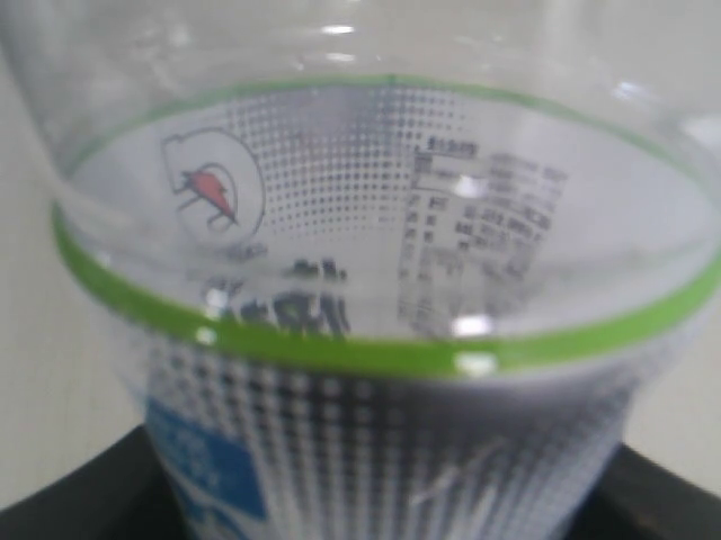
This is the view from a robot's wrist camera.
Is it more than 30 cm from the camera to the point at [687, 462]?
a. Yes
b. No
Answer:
b
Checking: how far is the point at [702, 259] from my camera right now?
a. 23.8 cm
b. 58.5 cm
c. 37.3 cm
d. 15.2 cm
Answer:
a
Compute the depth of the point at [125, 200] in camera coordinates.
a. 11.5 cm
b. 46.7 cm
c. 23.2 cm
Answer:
c
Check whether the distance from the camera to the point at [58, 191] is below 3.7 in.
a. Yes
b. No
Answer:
b
